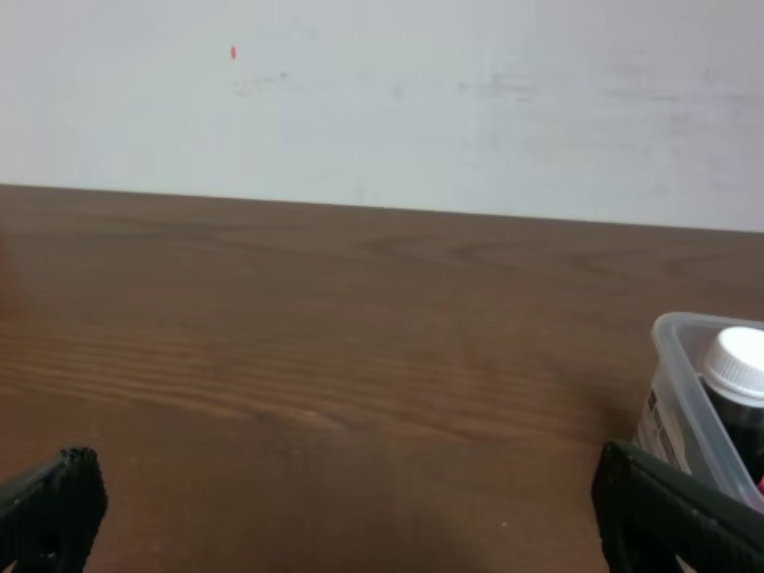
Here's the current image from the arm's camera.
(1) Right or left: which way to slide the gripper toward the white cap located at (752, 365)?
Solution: right
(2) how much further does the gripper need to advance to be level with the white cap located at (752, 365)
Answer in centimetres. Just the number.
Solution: 10.7
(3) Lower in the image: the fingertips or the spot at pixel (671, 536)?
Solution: the spot at pixel (671, 536)
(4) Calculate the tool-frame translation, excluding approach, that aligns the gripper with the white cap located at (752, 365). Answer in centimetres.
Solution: right: 17.2; down: 5.0
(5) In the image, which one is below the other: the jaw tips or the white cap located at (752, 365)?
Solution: the jaw tips
